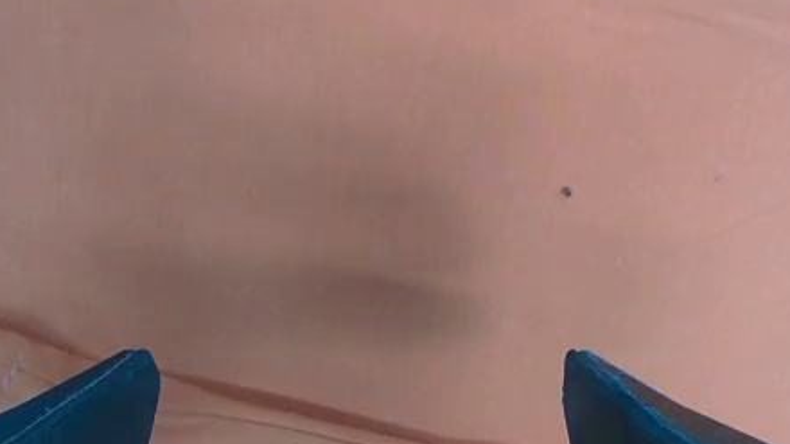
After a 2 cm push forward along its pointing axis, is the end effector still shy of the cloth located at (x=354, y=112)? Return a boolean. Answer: true
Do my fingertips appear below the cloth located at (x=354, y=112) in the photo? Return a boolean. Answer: true
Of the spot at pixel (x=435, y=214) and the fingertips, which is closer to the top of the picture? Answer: the spot at pixel (x=435, y=214)
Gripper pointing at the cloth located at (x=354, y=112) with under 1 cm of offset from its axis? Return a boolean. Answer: false
